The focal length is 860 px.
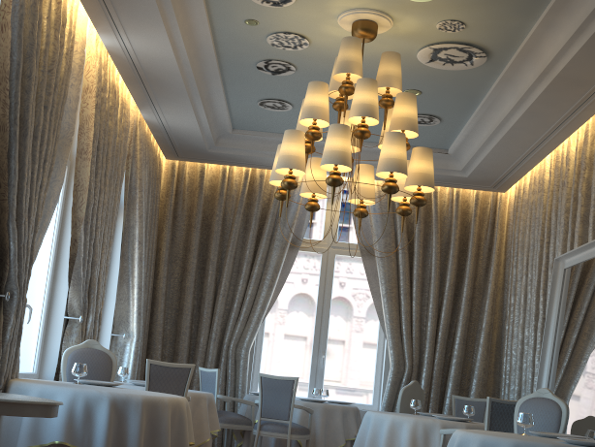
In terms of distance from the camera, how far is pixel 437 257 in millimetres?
12323

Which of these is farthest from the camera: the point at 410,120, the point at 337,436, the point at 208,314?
the point at 208,314

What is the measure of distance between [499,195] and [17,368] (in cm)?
796

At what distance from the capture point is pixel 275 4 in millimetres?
7623

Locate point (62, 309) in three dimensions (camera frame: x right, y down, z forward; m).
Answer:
(-2.39, 0.88, 8.64)

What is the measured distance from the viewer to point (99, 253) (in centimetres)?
894

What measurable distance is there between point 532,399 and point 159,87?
198 inches

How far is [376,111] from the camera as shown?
713cm

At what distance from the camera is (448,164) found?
38.7ft

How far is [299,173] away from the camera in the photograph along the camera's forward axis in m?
7.35

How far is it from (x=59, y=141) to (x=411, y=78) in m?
3.74

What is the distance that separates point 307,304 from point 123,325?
844 cm

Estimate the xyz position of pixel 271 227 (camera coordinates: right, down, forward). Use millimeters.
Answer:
(-373, 57, 12385)

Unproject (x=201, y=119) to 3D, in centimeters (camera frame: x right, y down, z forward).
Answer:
(-120, -128, 1063)

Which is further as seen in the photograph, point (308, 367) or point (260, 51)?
point (308, 367)

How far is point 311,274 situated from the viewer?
63.0 ft

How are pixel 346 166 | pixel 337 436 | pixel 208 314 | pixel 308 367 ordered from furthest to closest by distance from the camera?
pixel 308 367, pixel 208 314, pixel 337 436, pixel 346 166

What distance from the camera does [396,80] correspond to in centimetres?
763

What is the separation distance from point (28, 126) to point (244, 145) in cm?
561

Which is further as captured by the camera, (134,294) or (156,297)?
(156,297)

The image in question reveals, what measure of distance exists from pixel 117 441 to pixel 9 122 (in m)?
2.44

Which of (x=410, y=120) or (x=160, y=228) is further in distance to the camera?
(x=160, y=228)

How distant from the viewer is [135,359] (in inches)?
426
